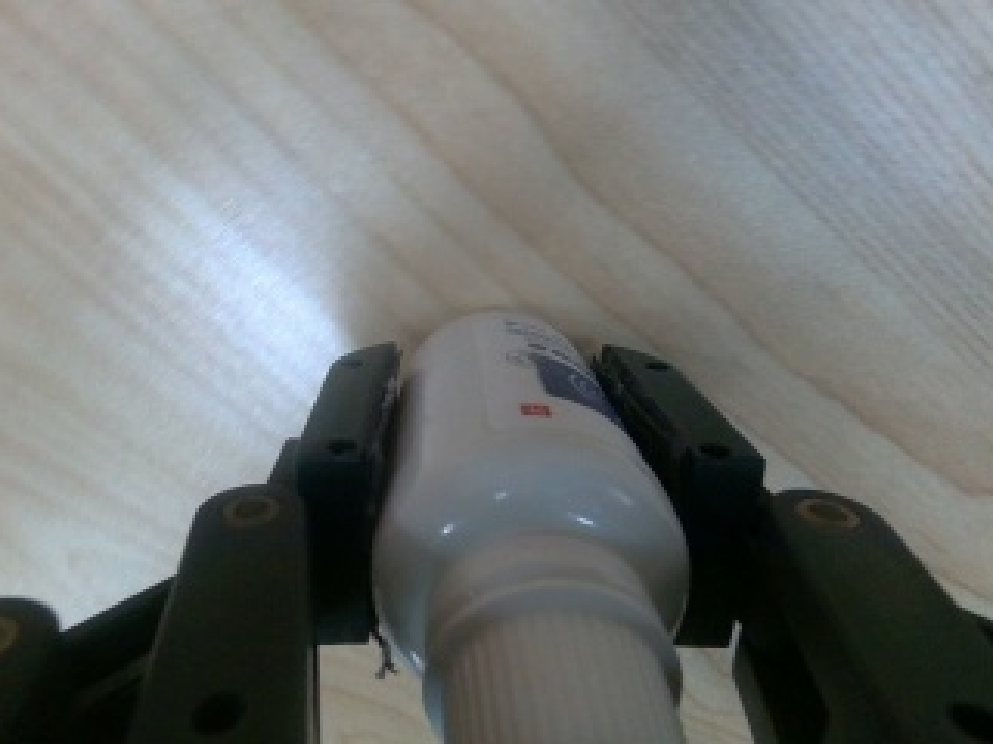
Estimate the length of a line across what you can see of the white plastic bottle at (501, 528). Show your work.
True span ≈ 3.0 cm
Endpoints: (380, 528), (678, 528)
Span in the image = 678 - 380 = 298 px
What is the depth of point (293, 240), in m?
0.107
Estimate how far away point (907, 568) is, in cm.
6.2
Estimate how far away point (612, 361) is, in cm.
10.8
